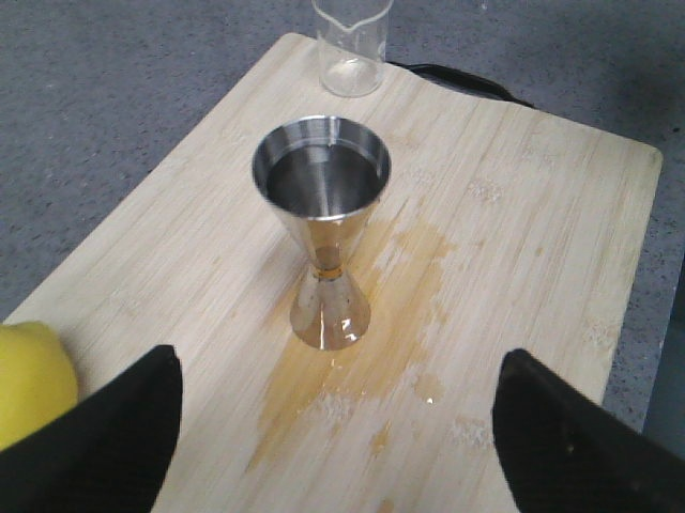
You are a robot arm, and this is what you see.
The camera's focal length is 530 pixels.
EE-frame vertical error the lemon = down: 5.3 centimeters
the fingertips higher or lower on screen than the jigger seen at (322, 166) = lower
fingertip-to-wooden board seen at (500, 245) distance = 20.1 centimeters
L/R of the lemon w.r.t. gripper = left
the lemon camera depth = 20.1 centimeters
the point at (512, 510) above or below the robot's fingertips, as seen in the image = below
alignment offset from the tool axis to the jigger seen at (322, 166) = left: 0.6 centimeters and up: 2.9 centimeters
